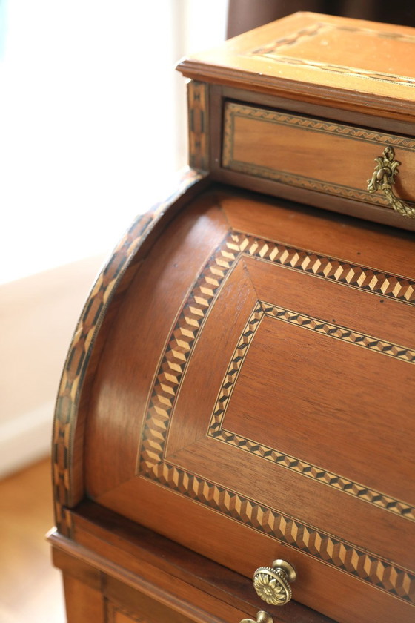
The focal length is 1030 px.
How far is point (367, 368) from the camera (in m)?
0.784
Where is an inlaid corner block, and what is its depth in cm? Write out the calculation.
Location: (198, 124)
Edges: (197, 81), (199, 169)
Span in pixels = sqrt((199 - 197)**2 + (169 - 81)**2) = 88 px
Real span ~ 7.7 cm
Depth = focal length * real span / span in pixels = 1030 * 7.7 / 88 = 90.1 cm
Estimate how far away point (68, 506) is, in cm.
90.8
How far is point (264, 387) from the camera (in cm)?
81.2
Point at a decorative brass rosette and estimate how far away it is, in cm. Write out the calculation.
Location: (272, 586)
Edges: (257, 569), (287, 602)
Span in pixels = sqrt((287 - 257)**2 + (602 - 569)**2) = 45 px
Real span ~ 3.5 cm
Depth = focal length * real span / span in pixels = 1030 * 3.5 / 45 = 80.1 cm
